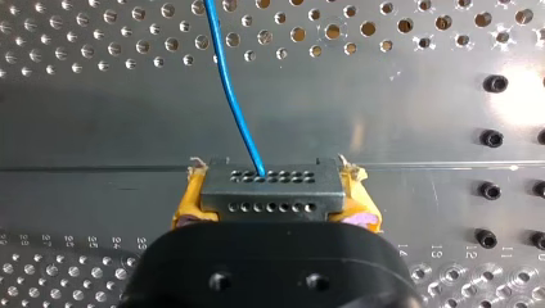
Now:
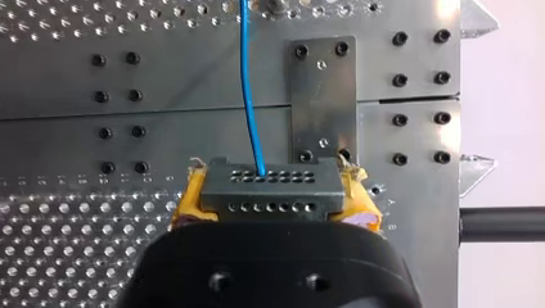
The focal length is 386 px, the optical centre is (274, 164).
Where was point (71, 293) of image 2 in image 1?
out of view
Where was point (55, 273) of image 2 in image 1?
out of view
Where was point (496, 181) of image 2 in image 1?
out of view
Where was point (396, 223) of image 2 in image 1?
out of view
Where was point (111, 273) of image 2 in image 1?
out of view
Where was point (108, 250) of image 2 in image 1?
out of view
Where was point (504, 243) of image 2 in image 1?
out of view
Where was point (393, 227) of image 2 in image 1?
out of view
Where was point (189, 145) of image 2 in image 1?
out of view
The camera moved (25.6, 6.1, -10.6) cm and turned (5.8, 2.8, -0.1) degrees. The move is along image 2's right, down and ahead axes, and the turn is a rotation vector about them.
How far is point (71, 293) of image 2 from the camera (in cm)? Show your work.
Same point in image 1: out of view, so can't triangulate
Depth ≈ 35.7 cm
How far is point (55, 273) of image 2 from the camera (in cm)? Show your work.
Same point in image 1: out of view, so can't triangulate
Depth ≈ 35.6 cm
